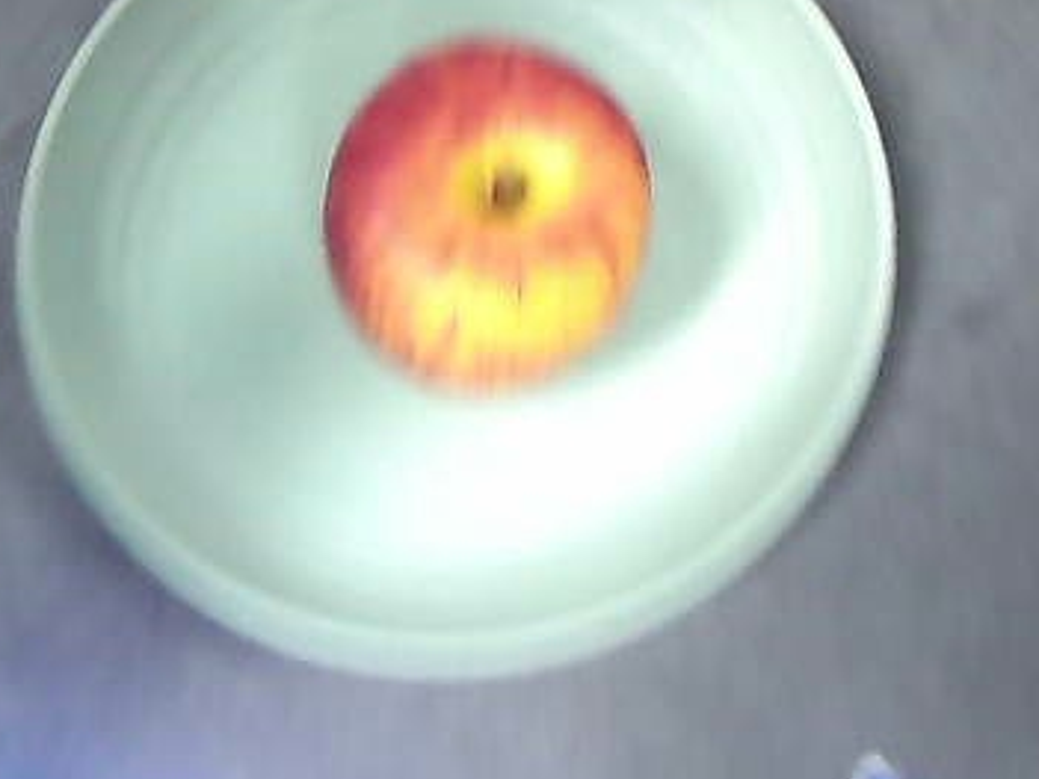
How far is the green plate near [368, 519] from the apple near [486, 185]? Answer in mm. -> 94 mm
In the real world, how wide is the apple? Answer in mm. -> 64 mm
Tell me which of the apple and the green plate is more distant from the lens. -> the green plate
